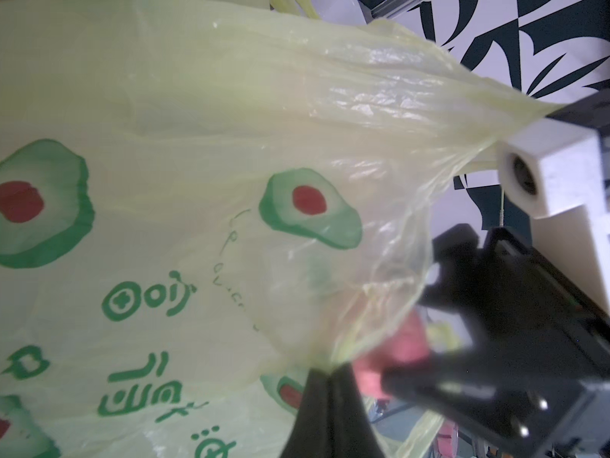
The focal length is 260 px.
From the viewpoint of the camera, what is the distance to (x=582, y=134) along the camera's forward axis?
0.081m

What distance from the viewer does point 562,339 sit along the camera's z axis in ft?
0.315

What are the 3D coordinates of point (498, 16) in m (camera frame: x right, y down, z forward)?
(0.425, -0.435, 0.510)

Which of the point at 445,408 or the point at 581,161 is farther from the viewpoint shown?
the point at 445,408

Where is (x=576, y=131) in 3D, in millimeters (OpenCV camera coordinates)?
(99, -33, 84)

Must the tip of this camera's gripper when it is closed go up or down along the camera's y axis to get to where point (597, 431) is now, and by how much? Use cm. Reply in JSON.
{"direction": "down", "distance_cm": 3.3}

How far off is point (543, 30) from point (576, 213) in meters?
0.649

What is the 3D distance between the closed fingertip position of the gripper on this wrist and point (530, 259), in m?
0.122

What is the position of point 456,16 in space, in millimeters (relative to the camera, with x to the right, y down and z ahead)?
(359, -471, 561)

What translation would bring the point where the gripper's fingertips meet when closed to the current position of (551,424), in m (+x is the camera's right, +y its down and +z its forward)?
(0.092, 0.027, 0.002)

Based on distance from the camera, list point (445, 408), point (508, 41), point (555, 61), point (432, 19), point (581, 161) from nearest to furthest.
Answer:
1. point (581, 161)
2. point (445, 408)
3. point (555, 61)
4. point (508, 41)
5. point (432, 19)

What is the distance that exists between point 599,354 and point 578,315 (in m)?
0.017

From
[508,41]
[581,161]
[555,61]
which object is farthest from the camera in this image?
[508,41]

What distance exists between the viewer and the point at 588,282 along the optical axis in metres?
0.104

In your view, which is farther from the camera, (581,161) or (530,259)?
(530,259)

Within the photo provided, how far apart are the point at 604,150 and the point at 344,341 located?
11.8 centimetres

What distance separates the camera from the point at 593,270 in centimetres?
10.0

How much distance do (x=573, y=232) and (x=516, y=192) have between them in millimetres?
27

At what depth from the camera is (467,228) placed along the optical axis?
0.147 meters

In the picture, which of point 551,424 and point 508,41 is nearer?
point 551,424

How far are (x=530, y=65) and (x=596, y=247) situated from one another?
63.8cm

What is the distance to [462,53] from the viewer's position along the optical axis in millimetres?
572

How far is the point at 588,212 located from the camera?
89mm

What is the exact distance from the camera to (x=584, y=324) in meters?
0.098

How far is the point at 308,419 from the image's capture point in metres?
0.065
